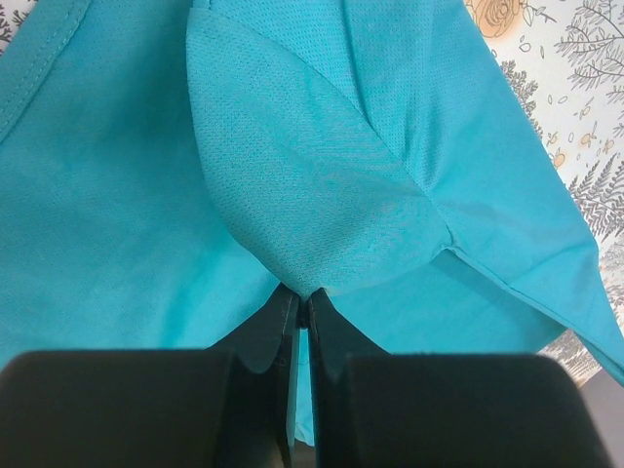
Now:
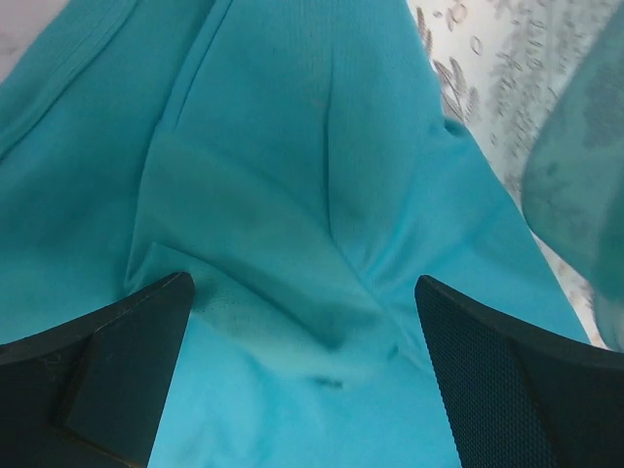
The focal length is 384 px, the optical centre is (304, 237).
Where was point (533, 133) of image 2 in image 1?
out of view
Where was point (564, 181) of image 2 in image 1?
out of view
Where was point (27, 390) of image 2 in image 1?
on the gripper
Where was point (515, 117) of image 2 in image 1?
out of view
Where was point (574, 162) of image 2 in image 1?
out of view
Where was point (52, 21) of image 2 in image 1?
out of view
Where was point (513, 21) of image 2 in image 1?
out of view
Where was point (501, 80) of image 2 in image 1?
out of view
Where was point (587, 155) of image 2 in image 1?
out of view
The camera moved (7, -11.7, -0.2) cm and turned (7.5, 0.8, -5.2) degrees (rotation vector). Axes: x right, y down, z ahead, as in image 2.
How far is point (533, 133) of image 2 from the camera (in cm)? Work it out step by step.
In image 1: out of view, so can't triangulate
Estimated depth ≈ 19.0 cm
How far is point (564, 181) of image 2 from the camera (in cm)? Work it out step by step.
In image 1: out of view, so can't triangulate
Estimated depth ≈ 21.6 cm
